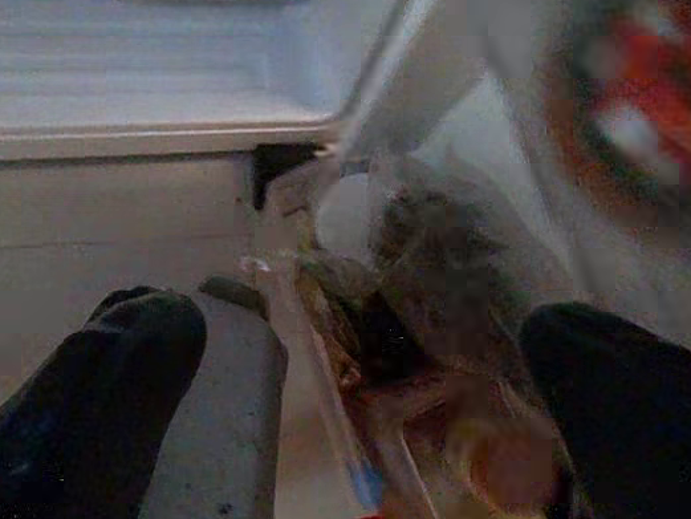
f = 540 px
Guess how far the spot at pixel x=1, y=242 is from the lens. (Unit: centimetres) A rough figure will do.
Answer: From the viewpoint of this photo, the spot at pixel x=1, y=242 is 49cm away.
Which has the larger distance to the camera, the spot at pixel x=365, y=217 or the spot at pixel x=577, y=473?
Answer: Comparing the spot at pixel x=577, y=473 and the spot at pixel x=365, y=217, the more distant object is the spot at pixel x=365, y=217.
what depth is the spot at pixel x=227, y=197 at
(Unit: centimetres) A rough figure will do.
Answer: From the lens, the spot at pixel x=227, y=197 is about 54cm away.
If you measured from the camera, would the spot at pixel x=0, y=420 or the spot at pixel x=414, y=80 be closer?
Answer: In the depth comparison of the spot at pixel x=0, y=420 and the spot at pixel x=414, y=80, the closer one is the spot at pixel x=0, y=420.
